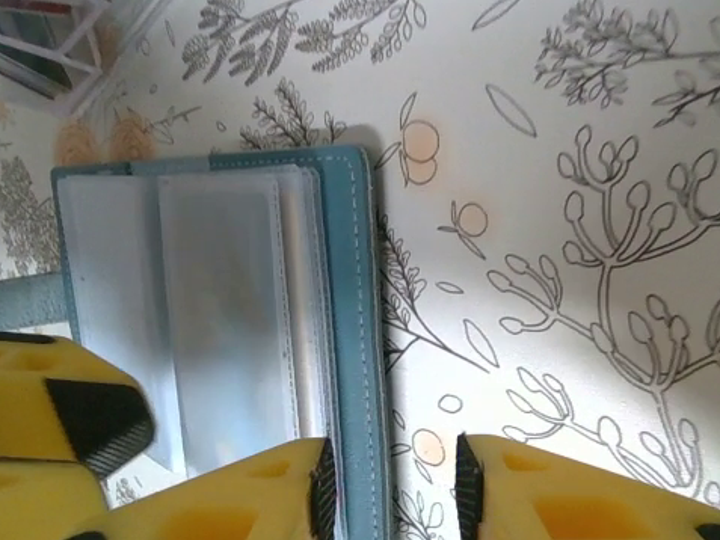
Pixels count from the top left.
### Estimate the camera's range to the spot at pixel column 280, row 450.
Options: 8.5 centimeters | 17.7 centimeters
8.5 centimeters

### Camera-wise, the spot at pixel column 480, row 165 or the spot at pixel column 21, row 125, which is closer?
Options: the spot at pixel column 480, row 165 | the spot at pixel column 21, row 125
the spot at pixel column 480, row 165

### please estimate depth for the spot at pixel column 541, row 303
Options: 23.3 centimeters | 11.2 centimeters
11.2 centimeters

### Between the spot at pixel column 553, row 177 and the spot at pixel column 8, row 285, what's the distance?
Options: 41.5 centimeters | 21.8 centimeters
21.8 centimeters

### How far from the camera would you say the spot at pixel column 133, row 531 is?
Options: 6.6 centimeters | 3.3 centimeters
6.6 centimeters

### Ranking the spot at pixel column 553, row 177 and the spot at pixel column 8, row 285 by distance from the camera, which comes out farther?
Options: the spot at pixel column 8, row 285 | the spot at pixel column 553, row 177
the spot at pixel column 8, row 285

### what is distance between the spot at pixel column 21, row 125 and the spot at pixel column 133, row 531
Options: 11.4 centimeters | 5.3 centimeters | 24.4 centimeters
24.4 centimeters

### How long would a straight line from the spot at pixel column 280, row 450 to the spot at pixel column 480, row 165 be?
Options: 3.3 centimeters | 6.5 centimeters | 1.7 centimeters
6.5 centimeters

